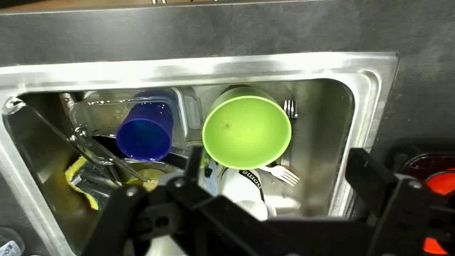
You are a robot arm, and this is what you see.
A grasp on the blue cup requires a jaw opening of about 8 centimeters.
